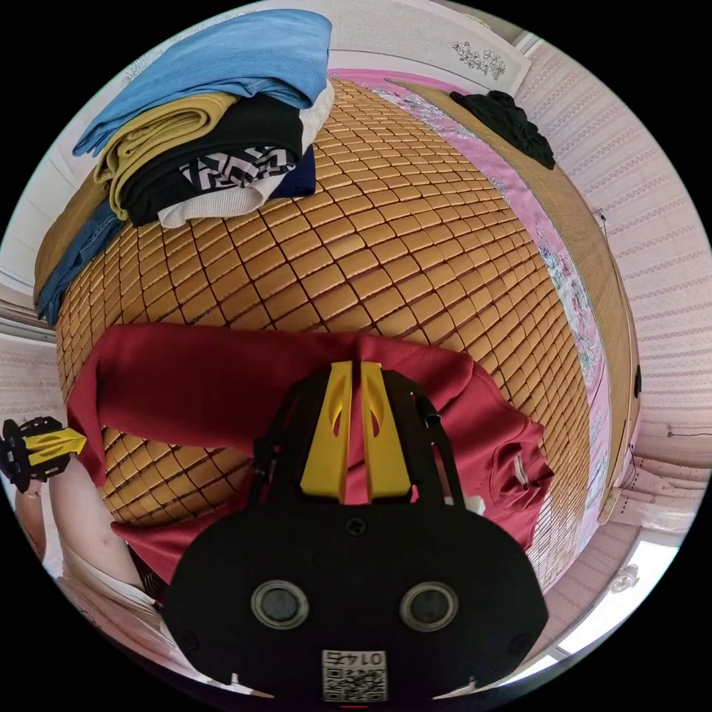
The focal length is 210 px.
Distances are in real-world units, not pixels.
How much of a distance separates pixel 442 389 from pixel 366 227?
0.600ft

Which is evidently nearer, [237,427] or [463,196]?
[237,427]

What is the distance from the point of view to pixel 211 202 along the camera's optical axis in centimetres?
13.0

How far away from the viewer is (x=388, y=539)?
41 mm

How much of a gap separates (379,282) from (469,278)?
0.392ft

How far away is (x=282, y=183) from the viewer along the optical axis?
6.19 inches

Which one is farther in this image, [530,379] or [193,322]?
[530,379]

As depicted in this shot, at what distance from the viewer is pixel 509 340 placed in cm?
22.5

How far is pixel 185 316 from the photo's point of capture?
15.3 centimetres

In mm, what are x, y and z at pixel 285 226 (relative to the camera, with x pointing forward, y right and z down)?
(176, -73, -138)

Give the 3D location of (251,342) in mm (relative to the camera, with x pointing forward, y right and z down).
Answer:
(154, -85, -17)

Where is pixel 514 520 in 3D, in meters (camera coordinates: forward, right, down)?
(0.217, 0.252, 0.251)

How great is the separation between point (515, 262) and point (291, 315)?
328mm

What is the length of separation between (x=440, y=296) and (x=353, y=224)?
0.121m

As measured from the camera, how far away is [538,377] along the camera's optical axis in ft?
0.782

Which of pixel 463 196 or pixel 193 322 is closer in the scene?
pixel 193 322

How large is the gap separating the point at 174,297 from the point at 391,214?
0.246 metres

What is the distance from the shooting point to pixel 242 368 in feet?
0.495

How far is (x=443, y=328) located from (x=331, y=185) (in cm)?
20.9

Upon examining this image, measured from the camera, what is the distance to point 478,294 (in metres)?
0.218

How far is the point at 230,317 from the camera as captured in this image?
0.162m
